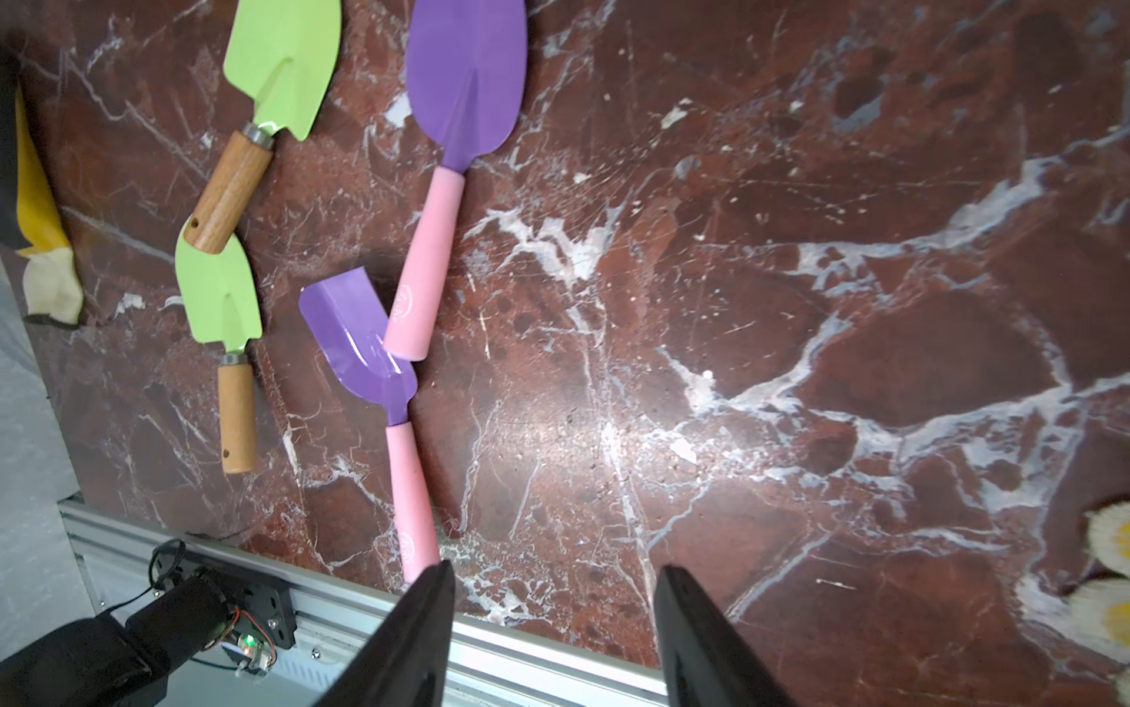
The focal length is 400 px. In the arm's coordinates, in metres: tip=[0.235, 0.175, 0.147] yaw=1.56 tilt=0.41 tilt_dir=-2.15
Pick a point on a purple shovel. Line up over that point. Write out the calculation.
Purple shovel: at (343, 310)
Going straight down, the gripper lands at: (642, 389)
Gap right in the image: about -0.192 m
Gap up in the image: about 0.035 m
Image right, in the arm's axes = (cos(yaw), sin(yaw)) = (cos(1.56), sin(1.56)) = (0.011, 1.000)
Image up, in the arm's axes = (-sin(yaw), cos(yaw)) = (-1.000, 0.011)
Move = gap right * image right + gap up * image up = -0.192 * (0.011, 1.000) + 0.035 * (-1.000, 0.011) = (-0.037, -0.192) m
Target = tip + move = (0.235, 0.175) + (-0.037, -0.192) = (0.198, -0.017) m
Length of the move = sqrt((-0.037)^2 + (-0.192)^2) = 0.196 m
Already lined up (within 0.02 m)? 0.196 >= 0.02, so no
